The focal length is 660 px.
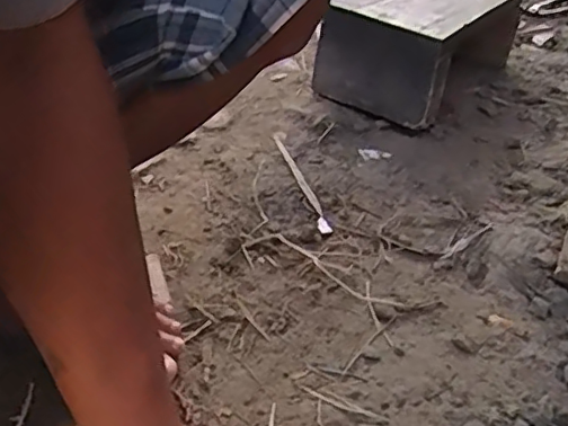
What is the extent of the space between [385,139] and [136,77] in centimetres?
65.3

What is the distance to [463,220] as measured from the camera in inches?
31.90

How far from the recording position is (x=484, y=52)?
1.206m

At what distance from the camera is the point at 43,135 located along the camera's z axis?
12.28 inches

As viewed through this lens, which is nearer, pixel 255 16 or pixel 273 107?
pixel 255 16

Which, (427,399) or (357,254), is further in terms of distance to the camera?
(357,254)

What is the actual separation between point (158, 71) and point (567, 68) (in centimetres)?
103.0

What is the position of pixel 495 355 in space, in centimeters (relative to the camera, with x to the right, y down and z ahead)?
(20.6, 13.9, 64.8)

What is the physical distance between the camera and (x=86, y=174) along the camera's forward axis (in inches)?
12.44

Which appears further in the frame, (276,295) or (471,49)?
(471,49)

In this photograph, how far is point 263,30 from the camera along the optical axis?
1.269ft

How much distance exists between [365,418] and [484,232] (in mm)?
304

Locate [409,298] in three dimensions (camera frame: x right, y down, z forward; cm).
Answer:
(13.5, 9.1, 71.1)

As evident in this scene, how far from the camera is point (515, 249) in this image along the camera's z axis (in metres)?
0.745

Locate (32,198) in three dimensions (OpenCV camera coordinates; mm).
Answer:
(-120, -7, 319)

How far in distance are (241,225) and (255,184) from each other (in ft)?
0.277

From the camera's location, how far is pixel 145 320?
0.347 m

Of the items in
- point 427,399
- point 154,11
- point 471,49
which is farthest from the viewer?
point 471,49

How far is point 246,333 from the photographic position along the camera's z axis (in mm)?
659

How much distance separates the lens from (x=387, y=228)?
0.805 m

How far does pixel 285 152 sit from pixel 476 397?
423 mm

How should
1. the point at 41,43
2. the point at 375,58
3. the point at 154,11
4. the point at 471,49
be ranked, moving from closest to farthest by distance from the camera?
the point at 41,43, the point at 154,11, the point at 375,58, the point at 471,49

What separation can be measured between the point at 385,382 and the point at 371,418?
0.046m
